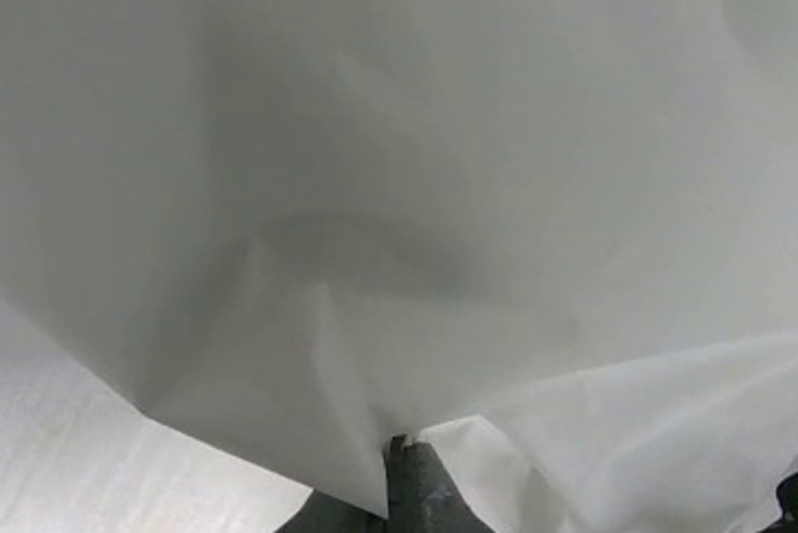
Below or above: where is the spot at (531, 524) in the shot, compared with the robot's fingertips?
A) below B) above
A
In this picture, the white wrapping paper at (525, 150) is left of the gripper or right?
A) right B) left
A
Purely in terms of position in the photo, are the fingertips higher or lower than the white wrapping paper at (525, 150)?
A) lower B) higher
A
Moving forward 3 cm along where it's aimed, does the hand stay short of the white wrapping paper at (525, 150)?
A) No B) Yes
B
